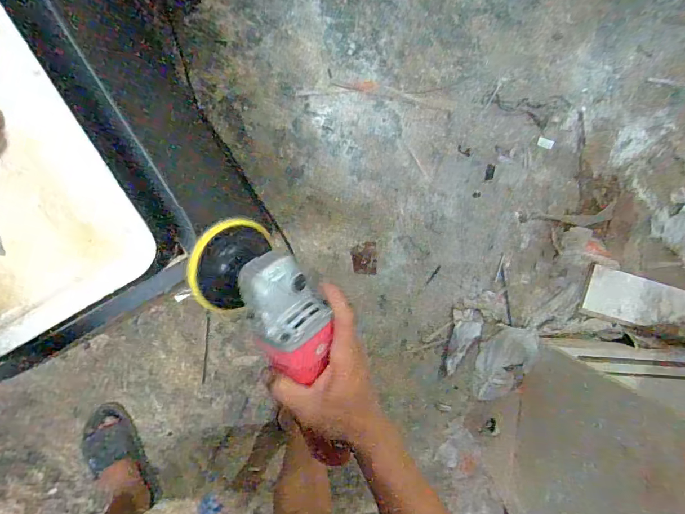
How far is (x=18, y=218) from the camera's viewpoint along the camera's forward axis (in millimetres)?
355

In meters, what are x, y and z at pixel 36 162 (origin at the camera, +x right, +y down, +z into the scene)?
(-0.242, -0.075, 0.353)

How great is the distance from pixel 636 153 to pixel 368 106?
0.690m

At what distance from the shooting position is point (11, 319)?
0.360m

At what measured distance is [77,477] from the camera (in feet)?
3.437

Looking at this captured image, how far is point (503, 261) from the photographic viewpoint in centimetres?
105.0

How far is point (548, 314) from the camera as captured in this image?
3.420 ft

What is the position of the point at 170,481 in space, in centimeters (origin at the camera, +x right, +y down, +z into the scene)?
(-41.7, 54.9, 106.7)

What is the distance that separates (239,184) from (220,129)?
0.130 meters

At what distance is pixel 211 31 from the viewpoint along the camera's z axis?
972mm

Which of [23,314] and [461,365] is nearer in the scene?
[23,314]

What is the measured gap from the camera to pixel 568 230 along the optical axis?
40.49 inches

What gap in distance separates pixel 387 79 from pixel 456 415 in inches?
33.29

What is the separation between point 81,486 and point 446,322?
3.146 feet

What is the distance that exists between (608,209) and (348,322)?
95.4cm

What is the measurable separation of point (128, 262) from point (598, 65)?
3.764 feet

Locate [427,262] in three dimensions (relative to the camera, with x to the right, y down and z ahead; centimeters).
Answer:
(21.5, 1.5, 105.5)

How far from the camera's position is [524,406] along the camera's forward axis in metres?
1.017

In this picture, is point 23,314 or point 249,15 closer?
point 23,314

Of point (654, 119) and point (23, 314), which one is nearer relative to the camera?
point (23, 314)

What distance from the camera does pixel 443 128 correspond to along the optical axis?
1.028 meters
